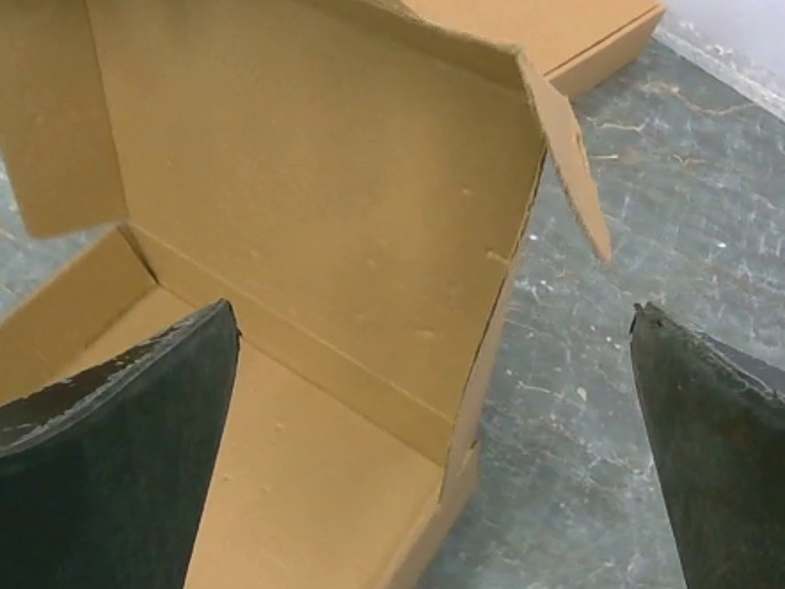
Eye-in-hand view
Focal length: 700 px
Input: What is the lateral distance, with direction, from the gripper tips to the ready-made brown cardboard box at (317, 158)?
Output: left: 0.048m
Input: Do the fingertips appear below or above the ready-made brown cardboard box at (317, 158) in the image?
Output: below
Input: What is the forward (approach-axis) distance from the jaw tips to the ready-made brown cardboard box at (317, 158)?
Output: 0.125m
